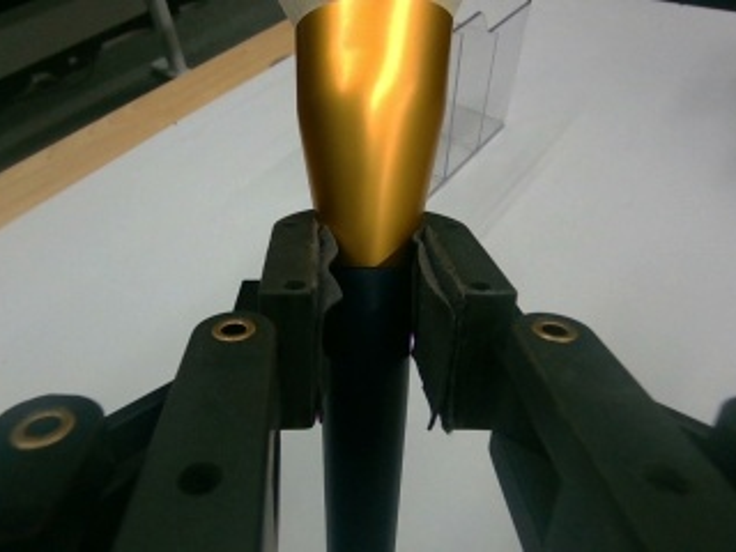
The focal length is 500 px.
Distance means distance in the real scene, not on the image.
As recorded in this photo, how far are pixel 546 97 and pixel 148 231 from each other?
311 mm

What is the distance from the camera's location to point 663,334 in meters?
0.25

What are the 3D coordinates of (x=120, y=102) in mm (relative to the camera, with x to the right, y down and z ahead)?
(-881, -617, 1708)

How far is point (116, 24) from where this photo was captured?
155.6 cm

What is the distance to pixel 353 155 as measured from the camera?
0.08 metres

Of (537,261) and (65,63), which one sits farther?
(65,63)

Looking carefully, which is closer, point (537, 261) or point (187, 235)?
point (537, 261)

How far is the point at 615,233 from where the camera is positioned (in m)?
0.30

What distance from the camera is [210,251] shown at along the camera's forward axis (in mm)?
298

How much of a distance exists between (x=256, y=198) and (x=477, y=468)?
0.21m

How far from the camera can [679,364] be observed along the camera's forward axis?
241 mm

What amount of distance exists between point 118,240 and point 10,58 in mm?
1512

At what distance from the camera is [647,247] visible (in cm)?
29.0

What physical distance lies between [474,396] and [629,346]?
203 millimetres

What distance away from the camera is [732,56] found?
42.4 cm

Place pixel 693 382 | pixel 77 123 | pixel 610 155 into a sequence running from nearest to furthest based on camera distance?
1. pixel 693 382
2. pixel 610 155
3. pixel 77 123

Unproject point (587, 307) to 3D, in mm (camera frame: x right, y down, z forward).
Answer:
(112, 16, 264)

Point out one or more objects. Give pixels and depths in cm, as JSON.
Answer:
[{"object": "shiny gold ferrule", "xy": [376, 127], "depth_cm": 7.9}]
